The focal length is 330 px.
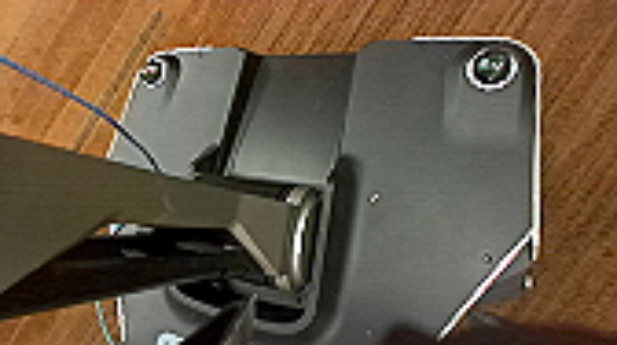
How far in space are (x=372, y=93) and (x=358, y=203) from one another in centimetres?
15.6

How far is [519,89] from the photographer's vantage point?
1.322ft

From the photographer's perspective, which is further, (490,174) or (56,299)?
(490,174)

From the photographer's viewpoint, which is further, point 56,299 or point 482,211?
point 482,211

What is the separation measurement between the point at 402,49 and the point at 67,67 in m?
1.190

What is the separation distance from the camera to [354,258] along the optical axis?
39.9cm

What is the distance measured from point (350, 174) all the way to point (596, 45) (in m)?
0.542

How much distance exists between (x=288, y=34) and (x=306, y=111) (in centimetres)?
40.5

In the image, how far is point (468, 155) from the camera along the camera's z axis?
15.85 inches

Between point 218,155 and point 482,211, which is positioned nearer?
point 482,211

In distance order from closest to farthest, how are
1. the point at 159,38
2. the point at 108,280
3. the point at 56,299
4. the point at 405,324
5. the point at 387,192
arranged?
the point at 56,299 < the point at 108,280 < the point at 405,324 < the point at 387,192 < the point at 159,38

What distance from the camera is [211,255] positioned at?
304 mm

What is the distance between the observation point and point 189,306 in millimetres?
475

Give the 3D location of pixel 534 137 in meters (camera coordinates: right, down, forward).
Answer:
(0.264, -0.041, 0.385)

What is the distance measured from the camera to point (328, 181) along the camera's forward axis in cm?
41.9

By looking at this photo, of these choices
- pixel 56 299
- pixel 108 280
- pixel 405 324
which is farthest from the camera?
pixel 405 324

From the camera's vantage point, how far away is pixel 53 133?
1060mm

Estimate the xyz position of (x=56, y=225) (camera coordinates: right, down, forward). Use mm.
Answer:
(-129, 27, 170)

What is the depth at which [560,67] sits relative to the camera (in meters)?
0.606

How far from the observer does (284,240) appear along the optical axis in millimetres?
357

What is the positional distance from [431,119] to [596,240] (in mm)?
405

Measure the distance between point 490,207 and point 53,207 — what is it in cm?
40.1

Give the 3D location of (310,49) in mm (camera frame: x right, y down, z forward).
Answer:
(7, -301, 810)
